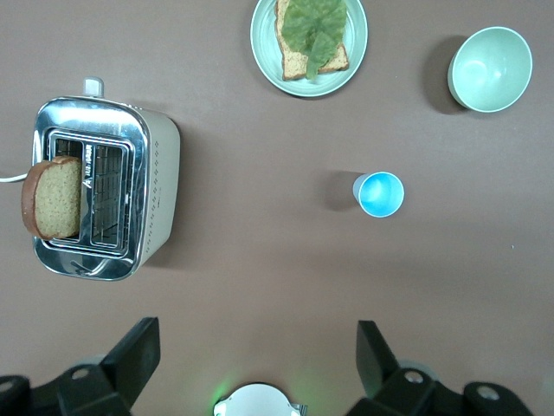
The TCP must translate sideways to align with the toaster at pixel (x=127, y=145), by 19.1 cm left.
The distance between the lens and the toaster is 44.1 cm.
